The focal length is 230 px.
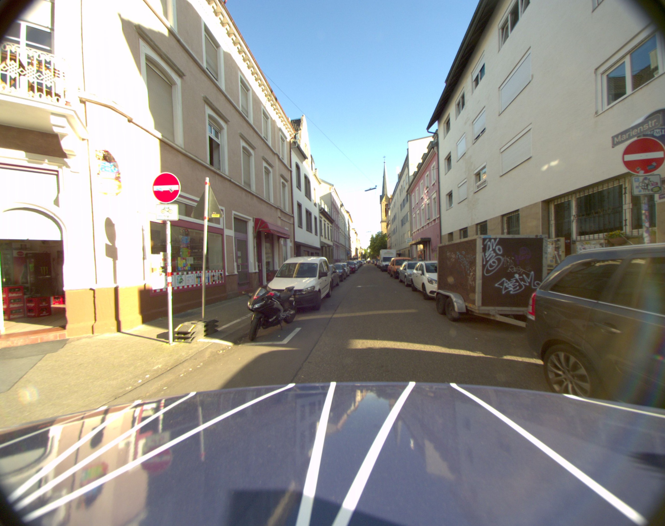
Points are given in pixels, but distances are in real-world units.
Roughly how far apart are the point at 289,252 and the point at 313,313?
10407mm

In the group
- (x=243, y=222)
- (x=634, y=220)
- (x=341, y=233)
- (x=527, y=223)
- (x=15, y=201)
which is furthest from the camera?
(x=341, y=233)

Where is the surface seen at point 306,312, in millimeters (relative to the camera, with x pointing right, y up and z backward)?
(-968, -1646, -8163)

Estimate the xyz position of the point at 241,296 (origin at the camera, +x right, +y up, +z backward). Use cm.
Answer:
(-415, -136, -1052)

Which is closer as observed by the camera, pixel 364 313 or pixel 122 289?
pixel 122 289

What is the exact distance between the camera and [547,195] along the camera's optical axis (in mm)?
7940

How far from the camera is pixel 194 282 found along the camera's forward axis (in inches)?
307

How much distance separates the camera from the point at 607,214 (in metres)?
6.15

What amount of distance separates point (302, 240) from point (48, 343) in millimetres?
16819

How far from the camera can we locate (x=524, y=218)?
358 inches

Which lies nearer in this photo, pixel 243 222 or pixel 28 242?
pixel 28 242

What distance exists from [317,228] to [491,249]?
76.9 feet

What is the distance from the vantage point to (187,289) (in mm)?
7564

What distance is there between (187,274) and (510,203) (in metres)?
12.9

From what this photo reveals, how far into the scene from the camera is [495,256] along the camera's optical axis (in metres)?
4.78

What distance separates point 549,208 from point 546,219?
390 millimetres

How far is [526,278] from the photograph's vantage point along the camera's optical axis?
4.73m

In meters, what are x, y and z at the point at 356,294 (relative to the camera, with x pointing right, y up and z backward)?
(1.22, -1.52, -12.39)

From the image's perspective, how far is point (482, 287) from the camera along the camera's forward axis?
4797 mm

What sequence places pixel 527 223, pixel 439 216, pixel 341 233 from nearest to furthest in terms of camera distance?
pixel 527 223, pixel 439 216, pixel 341 233

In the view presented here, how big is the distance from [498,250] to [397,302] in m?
5.10

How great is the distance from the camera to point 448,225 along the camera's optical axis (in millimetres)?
17896

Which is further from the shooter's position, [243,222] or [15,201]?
[243,222]
